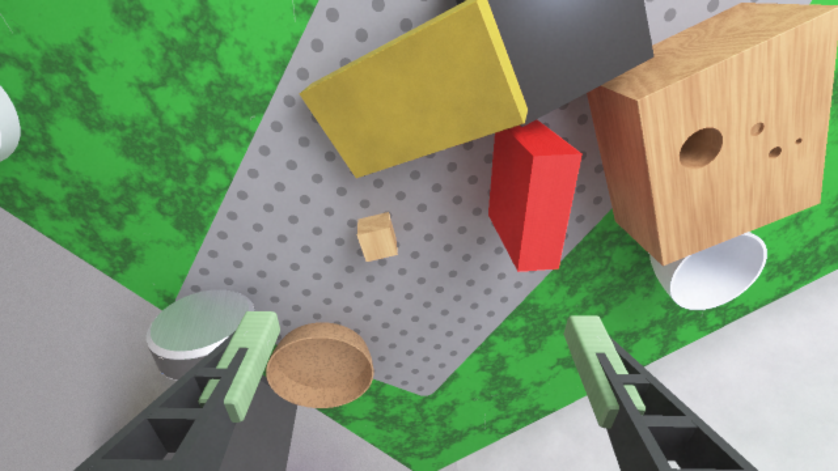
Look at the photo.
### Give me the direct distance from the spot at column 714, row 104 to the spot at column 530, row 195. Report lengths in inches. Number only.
5.2

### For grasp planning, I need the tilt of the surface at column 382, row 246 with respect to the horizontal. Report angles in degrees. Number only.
0

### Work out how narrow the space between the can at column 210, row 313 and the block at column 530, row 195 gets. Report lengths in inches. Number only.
8.9

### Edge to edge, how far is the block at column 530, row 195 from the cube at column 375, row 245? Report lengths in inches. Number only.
3.5

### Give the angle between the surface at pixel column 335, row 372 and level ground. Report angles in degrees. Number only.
0

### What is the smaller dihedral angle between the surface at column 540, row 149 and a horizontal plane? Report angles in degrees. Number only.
89

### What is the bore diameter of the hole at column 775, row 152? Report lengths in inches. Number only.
0.4

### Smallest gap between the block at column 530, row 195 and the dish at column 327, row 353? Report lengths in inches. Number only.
7.3

